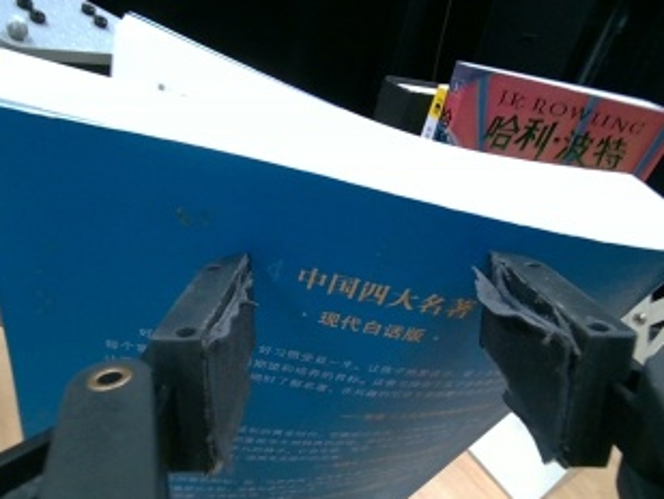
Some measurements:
Along the camera's viewing axis, the spot at pixel (x=540, y=300) is 80mm out.
Along the camera's viewing axis, the back cover at (x=196, y=209) is 101mm out.
Along the camera's viewing axis, the colourful book at (x=561, y=117) is 312mm out.
Along the camera's viewing axis, the spot at pixel (x=525, y=381) is 80mm out.
Along the camera's viewing axis, the spot at pixel (x=179, y=416) is 65mm out.
Along the camera's viewing axis, the spot at pixel (x=561, y=426) is 70mm out.
